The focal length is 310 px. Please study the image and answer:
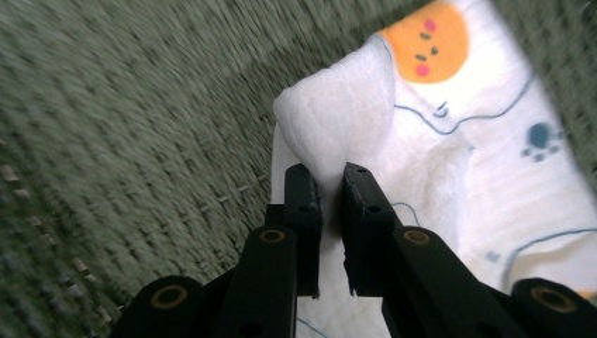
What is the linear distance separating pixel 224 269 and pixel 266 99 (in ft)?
0.279

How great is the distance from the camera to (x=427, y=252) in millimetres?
66

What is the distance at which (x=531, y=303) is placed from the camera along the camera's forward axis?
0.176 feet

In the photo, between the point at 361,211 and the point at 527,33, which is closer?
the point at 361,211

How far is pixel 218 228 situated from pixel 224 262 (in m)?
0.018

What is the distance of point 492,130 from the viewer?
123 millimetres

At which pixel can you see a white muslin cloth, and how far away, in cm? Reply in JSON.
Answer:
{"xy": [423, 162], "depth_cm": 12.5}

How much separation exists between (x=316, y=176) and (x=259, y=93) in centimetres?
6.0

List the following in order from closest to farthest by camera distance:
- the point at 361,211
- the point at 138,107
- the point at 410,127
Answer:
the point at 361,211, the point at 410,127, the point at 138,107

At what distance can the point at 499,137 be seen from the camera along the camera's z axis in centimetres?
12.3

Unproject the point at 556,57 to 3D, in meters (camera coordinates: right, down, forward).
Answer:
(0.111, -0.048, 0.131)

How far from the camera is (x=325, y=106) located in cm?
9.3

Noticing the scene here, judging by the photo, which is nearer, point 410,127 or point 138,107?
point 410,127

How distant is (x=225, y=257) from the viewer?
0.491ft

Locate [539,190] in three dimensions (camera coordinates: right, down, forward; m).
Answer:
(0.101, 0.009, 0.127)

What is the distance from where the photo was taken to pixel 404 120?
0.118 meters

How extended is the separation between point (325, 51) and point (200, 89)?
0.192ft

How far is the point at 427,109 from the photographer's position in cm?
11.8
